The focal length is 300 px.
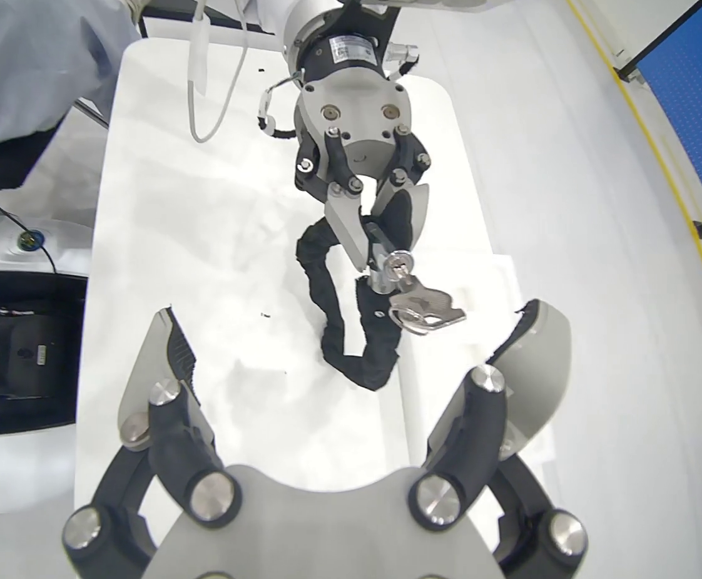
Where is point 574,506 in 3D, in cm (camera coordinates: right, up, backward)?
(87.7, -85.2, -112.3)

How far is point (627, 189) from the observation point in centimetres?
184.7

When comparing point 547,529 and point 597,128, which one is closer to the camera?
point 547,529

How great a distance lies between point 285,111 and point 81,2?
35.1 centimetres

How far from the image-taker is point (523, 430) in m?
0.080

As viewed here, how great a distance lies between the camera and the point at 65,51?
0.394 meters

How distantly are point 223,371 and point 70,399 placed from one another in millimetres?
507

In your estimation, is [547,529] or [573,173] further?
[573,173]

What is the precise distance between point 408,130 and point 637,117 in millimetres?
3263

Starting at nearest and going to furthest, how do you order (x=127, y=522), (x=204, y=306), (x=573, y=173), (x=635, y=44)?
(x=127, y=522) → (x=204, y=306) → (x=573, y=173) → (x=635, y=44)

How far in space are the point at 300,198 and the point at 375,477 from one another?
1.316 feet

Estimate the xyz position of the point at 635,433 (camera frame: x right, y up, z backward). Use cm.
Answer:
(130.9, -66.0, -131.4)

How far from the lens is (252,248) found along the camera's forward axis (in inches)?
16.00

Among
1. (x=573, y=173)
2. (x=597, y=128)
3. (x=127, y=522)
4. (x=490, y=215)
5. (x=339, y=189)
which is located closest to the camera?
(x=127, y=522)

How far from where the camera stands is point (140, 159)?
0.391 metres

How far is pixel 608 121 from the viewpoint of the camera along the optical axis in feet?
6.699

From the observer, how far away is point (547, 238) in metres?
1.492

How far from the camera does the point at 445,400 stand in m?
0.401

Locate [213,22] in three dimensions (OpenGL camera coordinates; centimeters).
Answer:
(-37.8, 73.5, -75.8)

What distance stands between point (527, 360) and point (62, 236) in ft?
2.595

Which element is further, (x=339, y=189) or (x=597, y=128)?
(x=597, y=128)

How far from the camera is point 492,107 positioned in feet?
5.477

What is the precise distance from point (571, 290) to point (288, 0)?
167.8 cm
